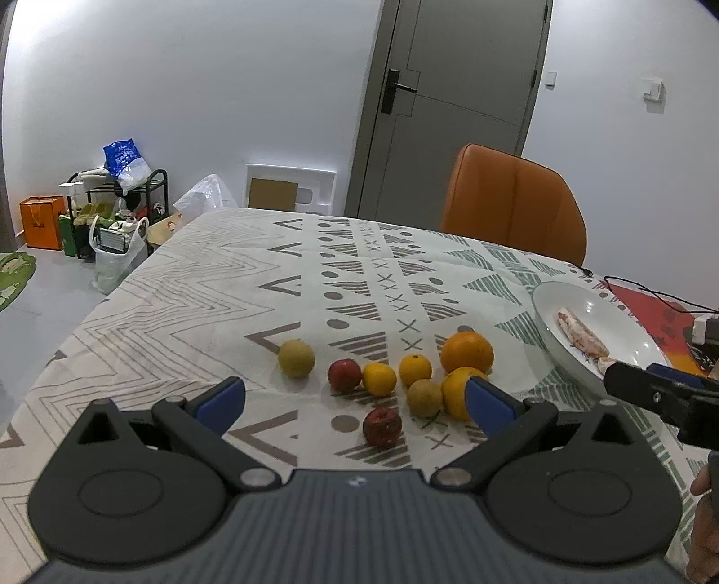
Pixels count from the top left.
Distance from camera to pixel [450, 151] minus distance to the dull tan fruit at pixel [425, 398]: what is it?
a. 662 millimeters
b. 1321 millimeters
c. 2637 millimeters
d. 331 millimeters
b. 1321 millimeters
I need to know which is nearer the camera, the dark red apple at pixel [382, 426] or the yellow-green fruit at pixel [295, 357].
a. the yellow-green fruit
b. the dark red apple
b. the dark red apple
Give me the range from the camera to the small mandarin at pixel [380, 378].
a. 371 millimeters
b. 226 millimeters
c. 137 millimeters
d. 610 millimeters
b. 226 millimeters
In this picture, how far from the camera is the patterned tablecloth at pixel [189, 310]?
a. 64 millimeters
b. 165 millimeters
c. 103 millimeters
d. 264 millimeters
d. 264 millimeters
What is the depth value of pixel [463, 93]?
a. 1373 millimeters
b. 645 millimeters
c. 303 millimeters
a. 1373 millimeters
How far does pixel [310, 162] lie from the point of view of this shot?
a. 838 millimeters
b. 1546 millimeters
b. 1546 millimeters
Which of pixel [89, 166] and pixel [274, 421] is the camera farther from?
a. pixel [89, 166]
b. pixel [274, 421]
a. pixel [89, 166]
